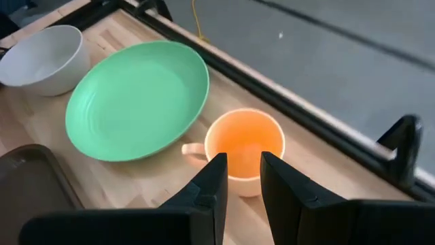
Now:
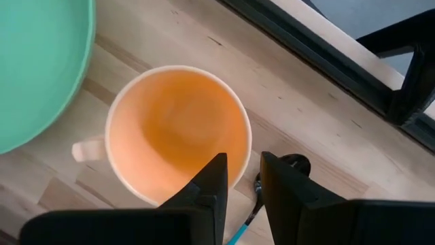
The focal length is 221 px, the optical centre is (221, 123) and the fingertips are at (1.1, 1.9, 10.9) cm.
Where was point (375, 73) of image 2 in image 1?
[377, 151]
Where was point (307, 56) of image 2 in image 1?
[327, 137]
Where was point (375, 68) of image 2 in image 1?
[379, 149]
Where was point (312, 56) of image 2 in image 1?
[331, 137]
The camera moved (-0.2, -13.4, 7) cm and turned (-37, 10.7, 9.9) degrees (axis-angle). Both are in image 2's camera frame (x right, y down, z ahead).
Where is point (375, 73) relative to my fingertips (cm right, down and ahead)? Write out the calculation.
Same point in image 1: (377, 151)
Lens distortion: small
Without the rotation = (377, 151) rotated by (37, -10.7, -9.9) degrees = (331, -25)
Shift in y = -25 - 73 = -98 px
Pixels from centre = -25 - 123 = -148 px
Depth = (focal length * move down - pixels from centre * move ahead) / shift = (221 * (-13.4) - (-148) * 7) / (-98) = (-2961.4 - (-1036)) / (-98) = -1925.4 / (-98) = 19.6 cm
Right of the camera: about 13.9 cm
Down from the camera: about -4.5 cm
Offset = (right, down, depth) - fingertips = (13.9, -4.5, 19.6) - (1.1, 1.9, 10.9) = (12.8, -6.4, 8.7) cm
Would the fingertips close on that exact spot? no
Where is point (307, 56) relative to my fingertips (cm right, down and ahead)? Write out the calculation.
Same point in image 1: (327, 137)
Lens distortion: small
Without the rotation = (327, 137) rotated by (37, -10.7, -9.9) degrees = (283, -37)
Shift in y = -37 - 56 = -93 px
Pixels from centre = -37 - 123 = -160 px
Depth = (focal length * move down - pixels from centre * move ahead) / shift = (221 * (-13.4) - (-160) * 7) / (-93) = (-2961.4 - (-1120)) / (-93) = -1841.4 / (-93) = 19.8 cm
Right of the camera = (x - centre x) * depth / focal length = (307 - 221) * 19.8 / 221 = 7.7 cm
Down from the camera = (y - centre y) * depth / focal length = (56 - 123) * 19.8 / 221 = -6.0 cm
Offset = (right, down, depth) - fingertips = (7.7, -6.0, 19.8) - (1.1, 1.9, 10.9) = (6.6, -7.9, 8.9) cm
Would the fingertips close on that exact spot? no
